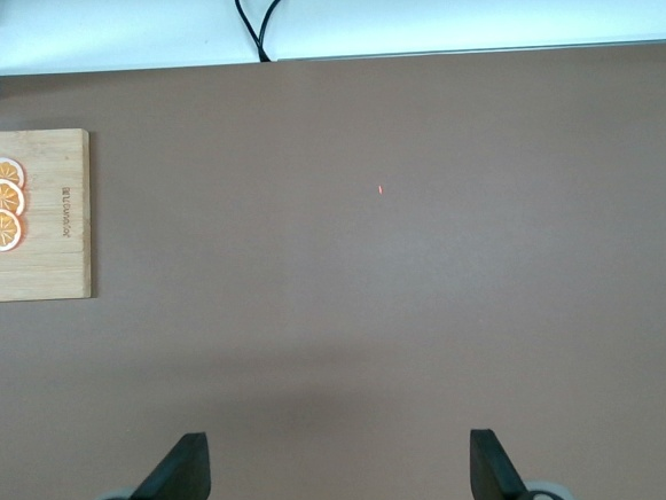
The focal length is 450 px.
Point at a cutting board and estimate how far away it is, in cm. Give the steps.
Pixel: (44, 163)
Endpoints: (45, 131), (45, 298)
Size in the image = 298 - 131 = 167 px
Actual size ≈ 23.7 cm
Depth = focal length × actual size / size in the image = 450 × 23.7 / 167 = 63.9 cm
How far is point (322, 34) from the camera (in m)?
0.630
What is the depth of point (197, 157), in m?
0.630
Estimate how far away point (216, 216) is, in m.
0.625
